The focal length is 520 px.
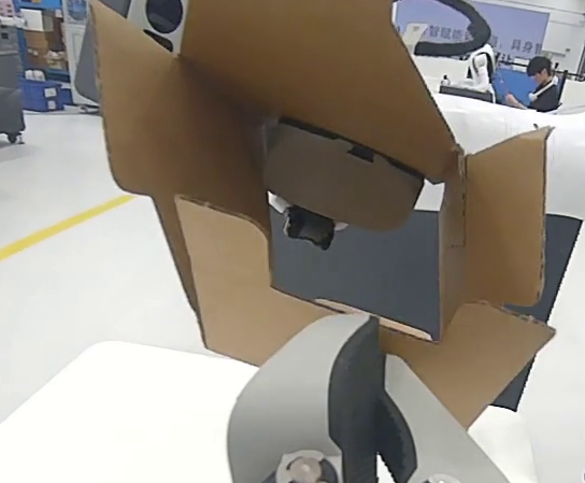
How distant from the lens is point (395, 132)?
160 mm

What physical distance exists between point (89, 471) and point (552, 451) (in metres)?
1.550

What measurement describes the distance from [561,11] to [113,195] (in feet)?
19.888

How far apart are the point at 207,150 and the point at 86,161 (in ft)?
14.644

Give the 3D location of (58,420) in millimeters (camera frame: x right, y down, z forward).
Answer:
(-263, 197, 582)

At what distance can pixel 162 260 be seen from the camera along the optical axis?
273.3 centimetres

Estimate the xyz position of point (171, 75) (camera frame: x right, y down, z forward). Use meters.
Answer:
(-0.030, -0.041, 0.147)

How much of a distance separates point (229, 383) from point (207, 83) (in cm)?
55.2

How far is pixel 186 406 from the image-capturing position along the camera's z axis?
0.615 meters

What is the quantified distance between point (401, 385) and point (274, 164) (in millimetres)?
105

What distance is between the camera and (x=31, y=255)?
2.667 m

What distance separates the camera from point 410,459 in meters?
0.094

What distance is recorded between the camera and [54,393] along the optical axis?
628 millimetres

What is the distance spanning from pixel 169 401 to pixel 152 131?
0.539 m

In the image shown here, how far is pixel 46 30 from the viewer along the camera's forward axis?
6166 millimetres

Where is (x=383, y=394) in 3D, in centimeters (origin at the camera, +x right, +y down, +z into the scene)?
(2.1, 3.5, 11.4)

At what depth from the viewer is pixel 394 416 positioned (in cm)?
10.5

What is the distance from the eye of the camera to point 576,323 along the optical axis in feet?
8.135
